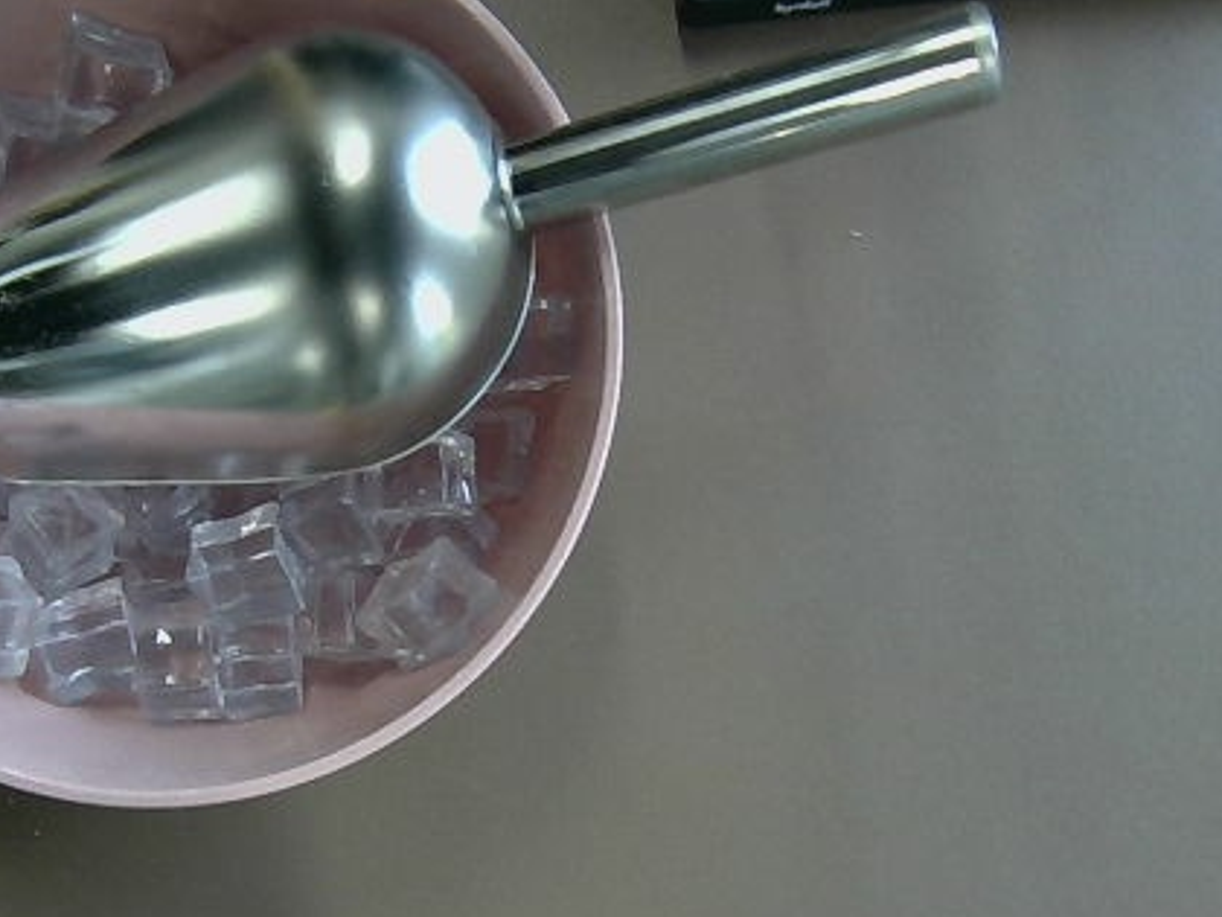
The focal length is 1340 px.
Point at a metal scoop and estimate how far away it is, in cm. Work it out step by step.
Location: (274, 278)
Endpoints: (332, 32), (514, 337)
Apparent size = √((514 - 332)² + (337 - 32)²) = 355 px
Actual size ≈ 7.1 cm
Distance from the camera = focal length · actual size / apparent size = 1340 · 7.1 / 355 = 26.8 cm
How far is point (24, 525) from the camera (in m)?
0.321
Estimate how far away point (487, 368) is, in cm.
28.8
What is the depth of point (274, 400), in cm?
28.5
